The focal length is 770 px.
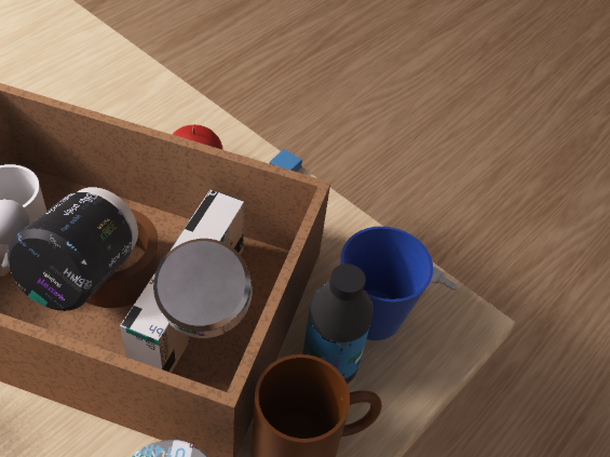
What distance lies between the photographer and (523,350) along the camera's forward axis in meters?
1.64

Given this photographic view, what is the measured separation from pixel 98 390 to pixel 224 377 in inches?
5.11

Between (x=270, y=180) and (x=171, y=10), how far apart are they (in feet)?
5.46

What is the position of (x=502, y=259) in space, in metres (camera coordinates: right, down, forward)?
(0.462, 0.073, 1.790)

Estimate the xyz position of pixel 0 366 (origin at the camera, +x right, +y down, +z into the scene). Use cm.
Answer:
(-28.0, 12.7, 70.3)

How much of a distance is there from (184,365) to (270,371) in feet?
0.48

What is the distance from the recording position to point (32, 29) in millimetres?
1064

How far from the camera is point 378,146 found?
199.3 centimetres

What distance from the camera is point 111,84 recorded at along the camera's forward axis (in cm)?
100.6

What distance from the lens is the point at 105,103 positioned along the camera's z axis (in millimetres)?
983

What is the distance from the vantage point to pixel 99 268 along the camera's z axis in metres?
0.68

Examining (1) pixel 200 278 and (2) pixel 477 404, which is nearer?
(1) pixel 200 278

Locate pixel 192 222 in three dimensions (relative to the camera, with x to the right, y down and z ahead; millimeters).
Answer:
(-112, -6, 763)

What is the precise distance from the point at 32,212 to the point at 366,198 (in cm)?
119.0

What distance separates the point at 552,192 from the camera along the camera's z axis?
193.9 cm

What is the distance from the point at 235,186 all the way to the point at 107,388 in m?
0.25

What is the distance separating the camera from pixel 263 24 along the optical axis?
227.9 centimetres

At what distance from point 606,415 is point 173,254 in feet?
3.93

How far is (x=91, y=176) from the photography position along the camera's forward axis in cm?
87.2
